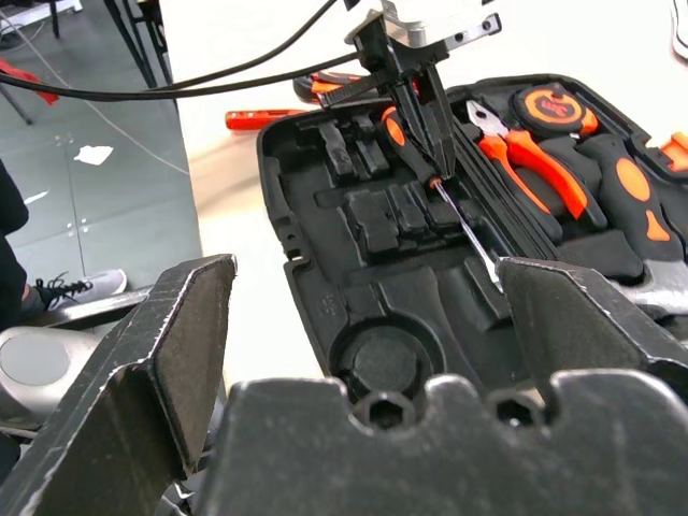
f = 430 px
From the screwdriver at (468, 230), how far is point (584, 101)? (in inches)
I'd say 7.1 in.

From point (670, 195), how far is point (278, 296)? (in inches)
I'd say 10.6 in.

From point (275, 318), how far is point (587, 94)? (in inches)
I'd say 12.2 in.

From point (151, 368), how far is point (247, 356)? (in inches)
I'd say 7.3 in.

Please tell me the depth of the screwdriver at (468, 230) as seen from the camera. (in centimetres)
About 27.1 cm.

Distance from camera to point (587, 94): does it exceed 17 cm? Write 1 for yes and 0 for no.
1

